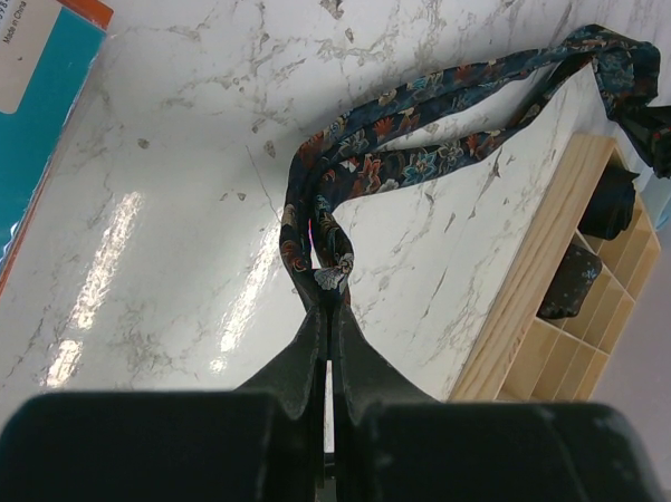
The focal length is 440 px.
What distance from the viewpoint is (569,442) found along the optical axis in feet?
0.103

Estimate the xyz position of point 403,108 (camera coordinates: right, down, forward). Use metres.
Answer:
(0.050, -0.104, 0.321)

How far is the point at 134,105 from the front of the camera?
0.213 metres

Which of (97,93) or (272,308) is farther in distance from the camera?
(272,308)

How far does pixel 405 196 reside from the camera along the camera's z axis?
14.32 inches

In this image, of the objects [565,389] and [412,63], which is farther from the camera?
[565,389]

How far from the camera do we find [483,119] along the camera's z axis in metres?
0.400

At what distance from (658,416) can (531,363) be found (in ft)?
1.251

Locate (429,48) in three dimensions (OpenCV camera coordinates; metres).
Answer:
(0.070, -0.151, 0.328)

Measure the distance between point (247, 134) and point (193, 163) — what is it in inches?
1.43

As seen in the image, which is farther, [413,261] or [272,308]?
[413,261]

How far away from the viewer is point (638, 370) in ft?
2.554

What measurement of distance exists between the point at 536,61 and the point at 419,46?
154 mm

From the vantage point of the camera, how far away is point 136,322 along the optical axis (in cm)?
24.8

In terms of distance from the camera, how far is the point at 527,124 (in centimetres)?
43.8

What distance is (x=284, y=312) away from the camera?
317 millimetres

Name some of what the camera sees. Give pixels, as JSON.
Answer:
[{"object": "tie", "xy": [419, 145]}]

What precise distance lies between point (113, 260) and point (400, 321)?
0.267m
